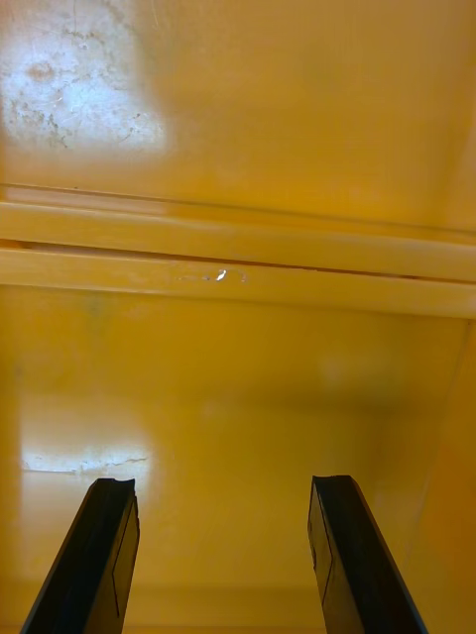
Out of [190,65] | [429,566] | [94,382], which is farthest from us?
[429,566]

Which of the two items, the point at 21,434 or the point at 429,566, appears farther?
the point at 429,566

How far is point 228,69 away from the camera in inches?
7.66

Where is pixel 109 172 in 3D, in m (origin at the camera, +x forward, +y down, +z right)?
(0.206, -0.071, -0.063)

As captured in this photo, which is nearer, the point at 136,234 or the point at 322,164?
the point at 136,234

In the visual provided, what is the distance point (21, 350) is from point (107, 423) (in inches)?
2.69

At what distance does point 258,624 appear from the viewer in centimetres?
29.5

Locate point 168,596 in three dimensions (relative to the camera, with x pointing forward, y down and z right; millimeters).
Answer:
(284, 214, -45)

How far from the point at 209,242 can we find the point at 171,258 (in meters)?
0.02

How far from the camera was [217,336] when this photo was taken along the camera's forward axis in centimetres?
23.2

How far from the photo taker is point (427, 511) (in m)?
0.27

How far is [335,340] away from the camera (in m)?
0.23

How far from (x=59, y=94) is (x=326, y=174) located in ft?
0.47

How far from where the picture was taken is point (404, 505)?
0.27 metres

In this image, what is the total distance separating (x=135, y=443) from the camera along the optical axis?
0.816 ft

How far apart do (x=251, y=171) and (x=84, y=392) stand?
16.3 cm

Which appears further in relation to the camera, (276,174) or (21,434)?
(21,434)

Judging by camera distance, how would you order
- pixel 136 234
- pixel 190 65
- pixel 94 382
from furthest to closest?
1. pixel 94 382
2. pixel 190 65
3. pixel 136 234

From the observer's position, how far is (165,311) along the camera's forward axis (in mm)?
226

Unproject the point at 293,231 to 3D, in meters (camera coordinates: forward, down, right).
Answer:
(0.154, -0.030, 0.025)

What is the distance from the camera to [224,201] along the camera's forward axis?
0.694 feet

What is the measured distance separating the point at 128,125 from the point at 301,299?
5.05 inches

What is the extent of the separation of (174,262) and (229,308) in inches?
3.10
